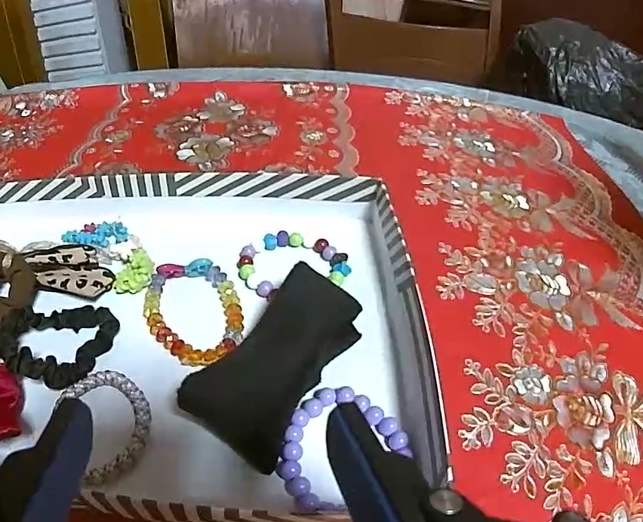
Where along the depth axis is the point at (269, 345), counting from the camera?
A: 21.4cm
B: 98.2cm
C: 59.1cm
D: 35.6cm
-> A
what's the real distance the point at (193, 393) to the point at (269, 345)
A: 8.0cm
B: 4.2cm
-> B
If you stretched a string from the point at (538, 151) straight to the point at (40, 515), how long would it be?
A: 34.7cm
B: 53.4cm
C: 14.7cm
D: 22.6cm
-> B
